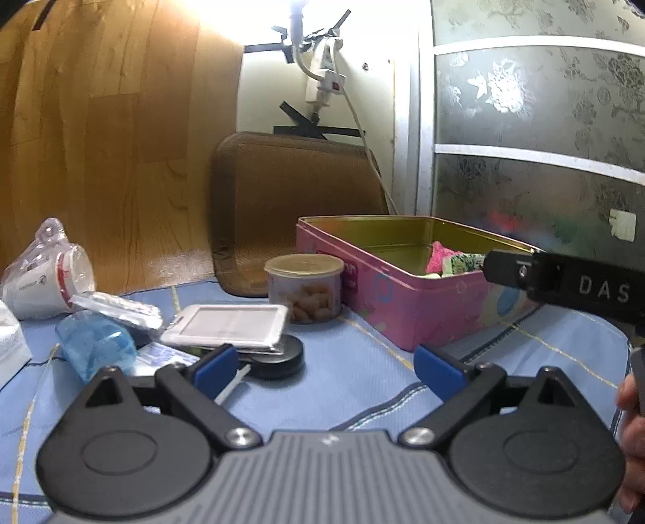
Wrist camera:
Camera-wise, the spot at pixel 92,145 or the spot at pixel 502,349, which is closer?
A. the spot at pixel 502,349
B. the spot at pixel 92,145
A.
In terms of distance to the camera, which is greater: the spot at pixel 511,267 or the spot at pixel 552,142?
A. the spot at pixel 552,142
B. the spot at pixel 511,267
A.
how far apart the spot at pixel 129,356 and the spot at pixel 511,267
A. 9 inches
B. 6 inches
A.
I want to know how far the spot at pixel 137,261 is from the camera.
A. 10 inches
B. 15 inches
B.
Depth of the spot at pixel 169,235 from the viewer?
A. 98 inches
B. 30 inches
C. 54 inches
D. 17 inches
D.
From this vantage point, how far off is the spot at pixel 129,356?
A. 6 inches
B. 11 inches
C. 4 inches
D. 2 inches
A.
